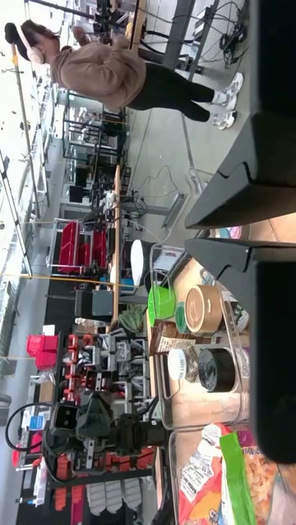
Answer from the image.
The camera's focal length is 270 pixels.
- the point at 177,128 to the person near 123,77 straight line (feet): 6
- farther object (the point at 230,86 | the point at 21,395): point at 21,395
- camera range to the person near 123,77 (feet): 6
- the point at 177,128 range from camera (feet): 11
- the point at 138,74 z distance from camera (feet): 6
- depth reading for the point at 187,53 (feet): 8
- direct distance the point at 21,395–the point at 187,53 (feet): 18
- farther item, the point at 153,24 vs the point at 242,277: point at 153,24
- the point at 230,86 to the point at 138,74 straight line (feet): 3
